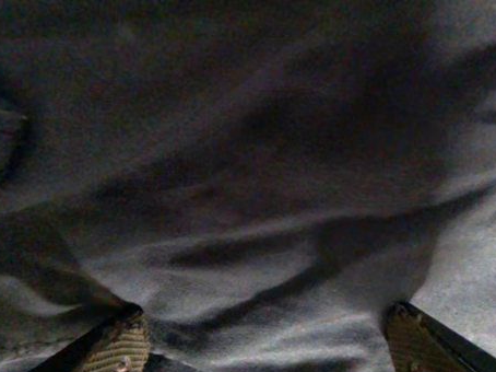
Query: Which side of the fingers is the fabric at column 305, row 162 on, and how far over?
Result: The lateral offset of the fabric at column 305, row 162 from the gripper fingertips is 0.9 centimetres to the right.
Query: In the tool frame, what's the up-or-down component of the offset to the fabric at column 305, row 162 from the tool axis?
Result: In the end effector frame, the vertical misalignment between the approach axis and the fabric at column 305, row 162 is 4.5 centimetres up.
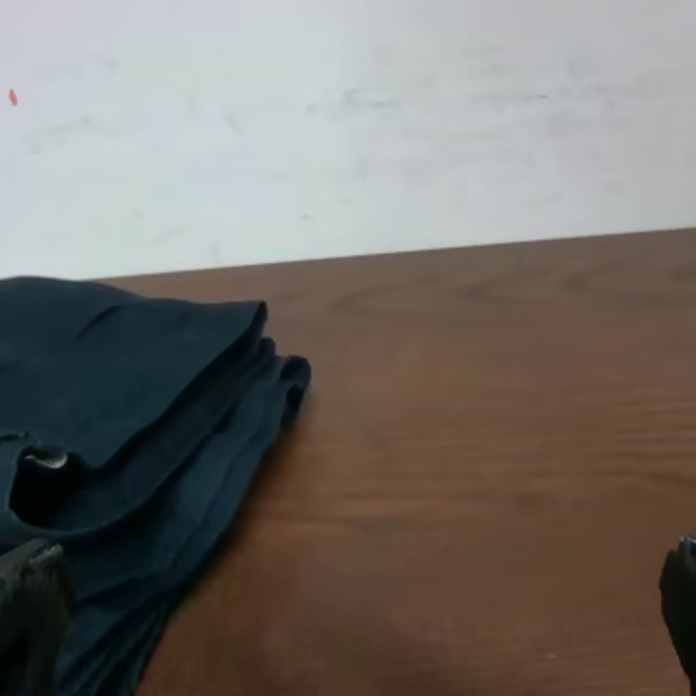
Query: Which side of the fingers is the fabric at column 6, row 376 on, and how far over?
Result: The lateral offset of the fabric from the gripper fingertips is 17.7 centimetres to the left.
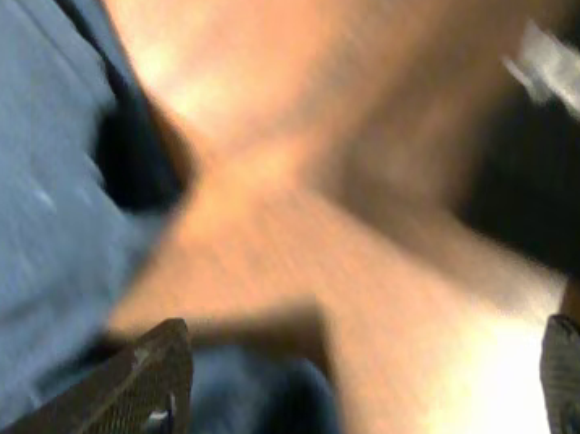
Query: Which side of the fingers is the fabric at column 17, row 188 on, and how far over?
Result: The lateral offset of the fabric at column 17, row 188 from the gripper fingertips is 13.7 centimetres to the left.
